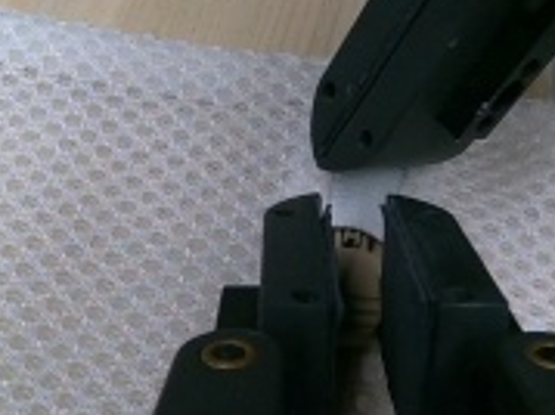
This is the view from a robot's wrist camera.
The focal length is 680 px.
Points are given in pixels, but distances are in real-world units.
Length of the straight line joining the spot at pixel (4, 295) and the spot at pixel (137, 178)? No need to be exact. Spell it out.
thirty-one millimetres
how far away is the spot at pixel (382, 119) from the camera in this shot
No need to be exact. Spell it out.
ninety-nine millimetres
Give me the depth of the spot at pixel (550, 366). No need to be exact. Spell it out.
sixty-seven millimetres
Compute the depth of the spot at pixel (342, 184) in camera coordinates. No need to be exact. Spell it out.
one hundred eighteen millimetres
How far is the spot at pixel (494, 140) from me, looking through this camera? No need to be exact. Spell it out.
one hundred thirty millimetres
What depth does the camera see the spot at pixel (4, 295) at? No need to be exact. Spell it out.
one hundred thirteen millimetres
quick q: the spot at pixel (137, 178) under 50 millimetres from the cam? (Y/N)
N
